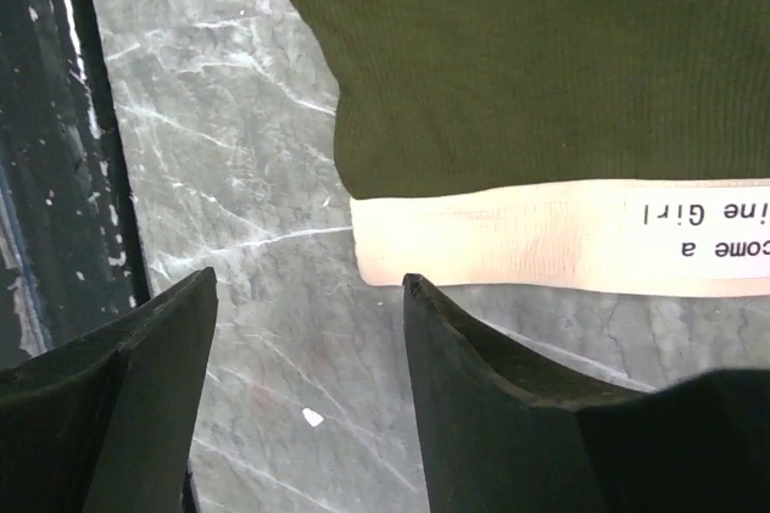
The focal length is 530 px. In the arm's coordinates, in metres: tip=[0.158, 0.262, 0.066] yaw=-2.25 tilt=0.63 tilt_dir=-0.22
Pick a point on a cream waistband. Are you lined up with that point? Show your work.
Cream waistband: pixel (727, 238)
Going straight down, the gripper lands at: (356, 225)
Offset right in the picture ~ 0.118 m
Offset up in the picture ~ 0.008 m (as if seen from straight overhead; perspective puts the point's pixel below the landing spot)
Picture right, in the arm's axes = (cos(yaw), sin(yaw)) = (cos(-2.25), sin(-2.25)) = (-0.628, -0.778)
Picture up, in the arm's axes = (-sin(yaw), cos(yaw)) = (0.778, -0.628)
Move = offset right * picture right + offset up * picture up = 0.118 * (-0.628, -0.778) + 0.008 * (0.778, -0.628) = (-0.068, -0.097) m
New position = tip + move = (0.158, 0.262) + (-0.068, -0.097) = (0.090, 0.165) m
Length of the move = sqrt((-0.068)**2 + (-0.097)**2) = 0.118 m
Lined up (within 0.02 m)? 0.118 >= 0.02, so no
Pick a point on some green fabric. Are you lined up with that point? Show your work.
Green fabric: pixel (551, 55)
Going straight down, the gripper lands at: (356, 225)
Offset right in the picture ~ 0.061 m
Offset up in the picture ~ 0.062 m
Picture right, in the arm's axes = (cos(yaw), sin(yaw)) = (cos(-2.25), sin(-2.25)) = (-0.628, -0.778)
Picture up, in the arm's axes = (-sin(yaw), cos(yaw)) = (0.778, -0.628)
Move = offset right * picture right + offset up * picture up = 0.061 * (-0.628, -0.778) + 0.062 * (0.778, -0.628) = (0.010, -0.086) m
New position = tip + move = (0.158, 0.262) + (0.010, -0.086) = (0.168, 0.176) m
Length of the move = sqrt(0.010**2 + (-0.086)**2) = 0.087 m
Lined up (within 0.02 m)? 0.087 >= 0.02, so no
